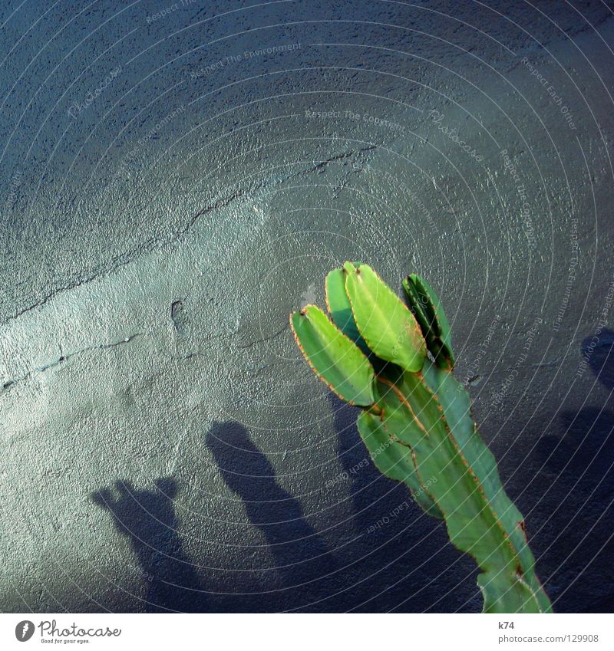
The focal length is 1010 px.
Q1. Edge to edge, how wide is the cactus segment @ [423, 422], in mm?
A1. roughly 125 mm

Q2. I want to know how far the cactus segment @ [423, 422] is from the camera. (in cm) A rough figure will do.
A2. 114 cm, roughly.

